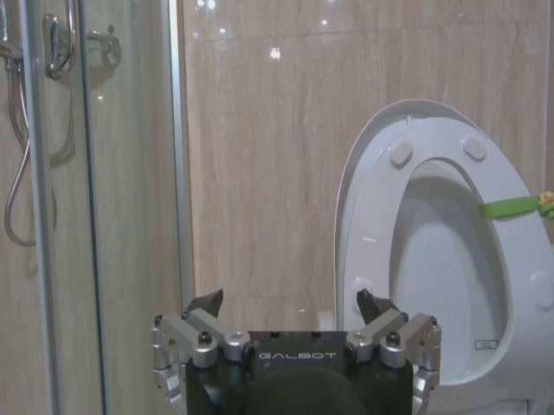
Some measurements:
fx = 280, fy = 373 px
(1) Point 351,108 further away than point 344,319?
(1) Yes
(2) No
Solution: 1
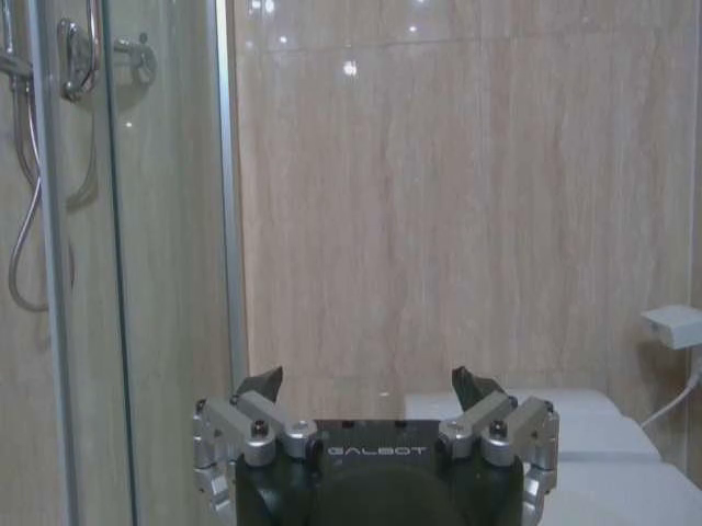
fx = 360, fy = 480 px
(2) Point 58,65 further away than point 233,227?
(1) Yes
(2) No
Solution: 2
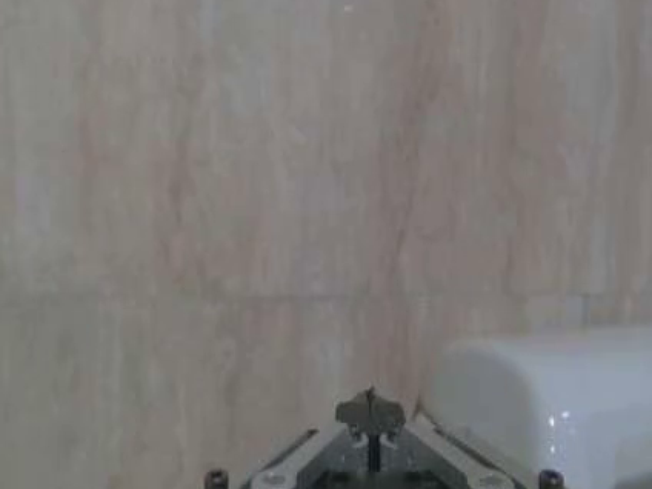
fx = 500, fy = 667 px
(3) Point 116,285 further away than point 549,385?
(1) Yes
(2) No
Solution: 1
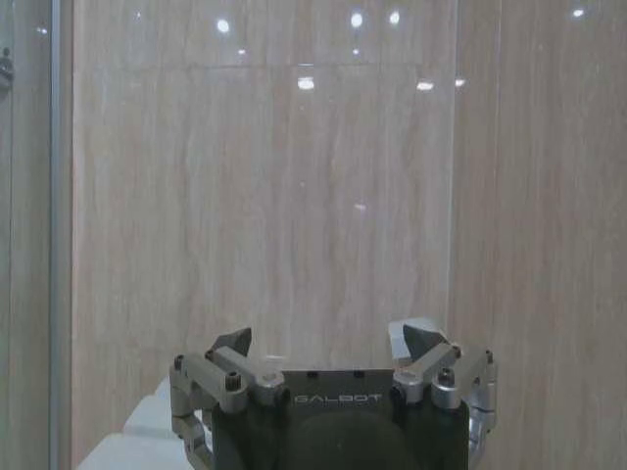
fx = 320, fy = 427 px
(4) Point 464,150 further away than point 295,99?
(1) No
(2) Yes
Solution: 1
